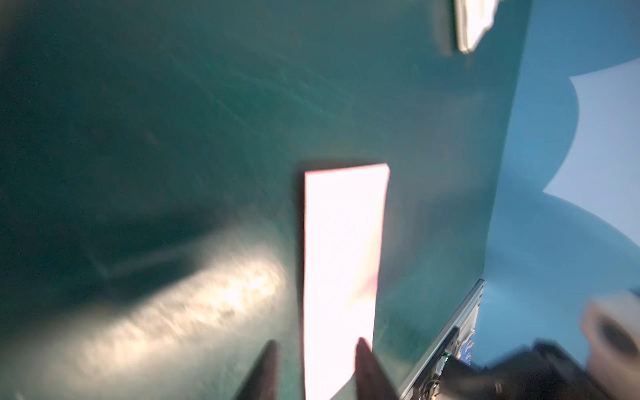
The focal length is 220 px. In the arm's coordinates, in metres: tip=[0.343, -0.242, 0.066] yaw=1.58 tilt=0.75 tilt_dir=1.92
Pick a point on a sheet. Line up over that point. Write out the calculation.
Sheet: at (341, 259)
Going straight down, the gripper lands at: (249, 289)
Error right in the image ≈ 0.082 m
Error up in the image ≈ -0.004 m
Image right, in the arm's axes = (cos(yaw), sin(yaw)) = (cos(1.58), sin(1.58)) = (-0.009, 1.000)
Image up, in the arm's axes = (-sin(yaw), cos(yaw)) = (-1.000, -0.009)
Move = error right × image right + error up × image up = 0.082 × (-0.009, 1.000) + (-0.004) × (-1.000, -0.009) = (0.003, 0.082) m
Target = tip + move = (0.343, -0.242) + (0.003, 0.082) = (0.346, -0.160) m
Distance to move = √(0.003² + 0.082²) = 0.082 m
Lined up already (within 0.02 m)? 0.082 ≥ 0.02, so no
